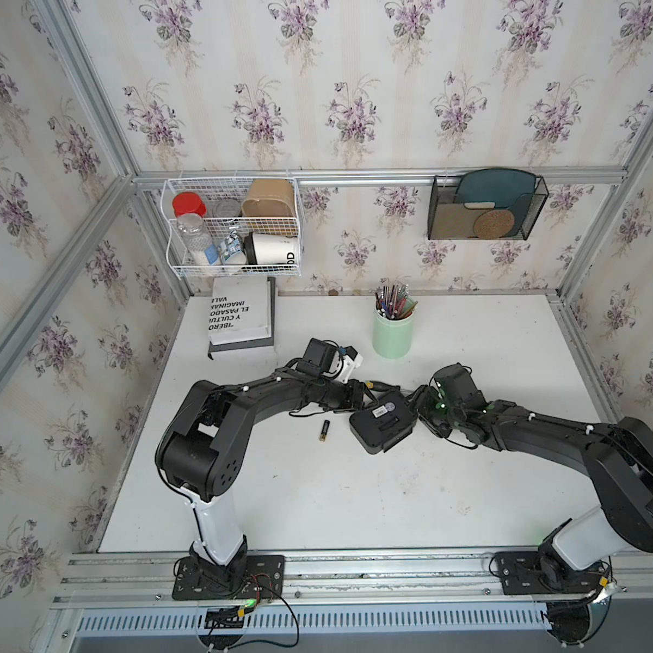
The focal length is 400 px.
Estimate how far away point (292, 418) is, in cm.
82.7
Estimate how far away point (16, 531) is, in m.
0.660
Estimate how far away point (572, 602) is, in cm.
72.7
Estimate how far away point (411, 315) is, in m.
0.972
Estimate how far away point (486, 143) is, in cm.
94.0
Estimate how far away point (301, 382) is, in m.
0.698
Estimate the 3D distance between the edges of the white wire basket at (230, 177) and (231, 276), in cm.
23.5
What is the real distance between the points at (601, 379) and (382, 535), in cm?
73.0
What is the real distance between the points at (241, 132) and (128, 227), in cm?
37.5
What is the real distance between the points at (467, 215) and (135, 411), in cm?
95.8
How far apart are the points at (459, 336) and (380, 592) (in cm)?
65.5
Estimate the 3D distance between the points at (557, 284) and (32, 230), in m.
1.321
